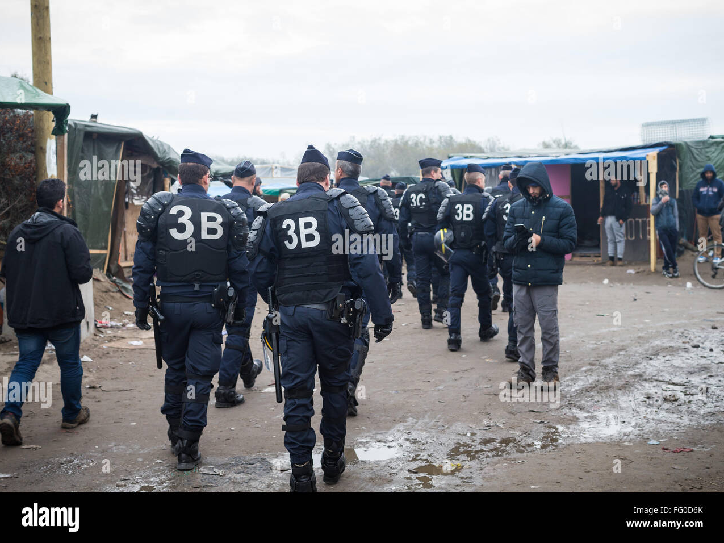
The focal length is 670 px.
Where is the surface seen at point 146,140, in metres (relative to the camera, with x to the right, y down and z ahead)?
(-4.11, -2.50, 12.75)

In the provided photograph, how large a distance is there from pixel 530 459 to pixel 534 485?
55cm

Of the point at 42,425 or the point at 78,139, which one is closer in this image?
the point at 42,425

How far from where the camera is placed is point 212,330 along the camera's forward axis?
191 inches

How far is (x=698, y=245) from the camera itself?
15.8 metres

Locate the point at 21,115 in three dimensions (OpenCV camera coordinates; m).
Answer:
(-4.82, -2.22, 9.48)

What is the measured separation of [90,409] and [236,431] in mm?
1719

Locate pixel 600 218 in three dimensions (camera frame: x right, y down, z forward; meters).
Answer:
(6.11, -1.36, 17.12)

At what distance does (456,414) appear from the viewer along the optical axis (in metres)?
5.89

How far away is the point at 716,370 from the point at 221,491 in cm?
527

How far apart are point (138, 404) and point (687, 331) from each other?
6922mm

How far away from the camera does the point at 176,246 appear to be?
15.6ft

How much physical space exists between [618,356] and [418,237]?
3.18m

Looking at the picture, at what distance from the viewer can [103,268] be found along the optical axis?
11994mm

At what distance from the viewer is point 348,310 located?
4242mm

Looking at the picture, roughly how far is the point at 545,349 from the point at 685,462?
83.5 inches

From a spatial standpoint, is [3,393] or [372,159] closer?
[3,393]

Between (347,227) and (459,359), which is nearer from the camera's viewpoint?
(347,227)

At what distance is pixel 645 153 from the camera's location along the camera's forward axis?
15.5 meters

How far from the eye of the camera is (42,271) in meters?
5.42

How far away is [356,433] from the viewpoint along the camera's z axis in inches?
215
